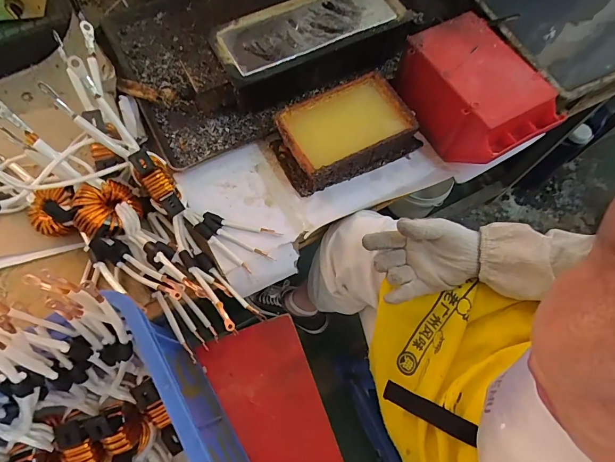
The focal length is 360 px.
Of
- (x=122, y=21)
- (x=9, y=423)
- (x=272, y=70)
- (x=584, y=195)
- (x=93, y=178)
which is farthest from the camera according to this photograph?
(x=584, y=195)

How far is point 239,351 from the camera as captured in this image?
0.579 meters

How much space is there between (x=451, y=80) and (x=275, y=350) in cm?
50.4

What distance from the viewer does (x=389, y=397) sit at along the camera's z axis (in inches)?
18.83

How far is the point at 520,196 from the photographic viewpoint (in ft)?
5.042

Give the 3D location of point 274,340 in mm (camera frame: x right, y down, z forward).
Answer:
(-54, 177, 589)

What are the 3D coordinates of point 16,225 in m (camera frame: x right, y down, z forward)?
(-0.496, -0.010, 0.622)

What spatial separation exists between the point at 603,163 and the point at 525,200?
1.340 ft

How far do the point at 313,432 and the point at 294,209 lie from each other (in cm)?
34.0

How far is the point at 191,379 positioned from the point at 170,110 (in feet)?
1.474

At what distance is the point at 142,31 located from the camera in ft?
2.371

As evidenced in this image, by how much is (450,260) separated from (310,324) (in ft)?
1.550

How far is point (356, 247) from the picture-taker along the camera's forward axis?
515 millimetres

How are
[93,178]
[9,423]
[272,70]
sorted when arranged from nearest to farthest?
[9,423] → [93,178] → [272,70]

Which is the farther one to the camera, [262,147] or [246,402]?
[262,147]

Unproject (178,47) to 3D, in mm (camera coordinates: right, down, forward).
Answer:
(-250, -356, 708)

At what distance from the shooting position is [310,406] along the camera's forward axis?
1.835 feet

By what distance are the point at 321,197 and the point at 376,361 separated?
0.263 meters

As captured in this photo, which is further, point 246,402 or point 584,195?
point 584,195

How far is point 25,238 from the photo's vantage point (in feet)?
2.075

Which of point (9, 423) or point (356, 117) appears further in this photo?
point (356, 117)

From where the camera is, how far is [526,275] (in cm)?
43.8

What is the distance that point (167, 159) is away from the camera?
23.26 inches
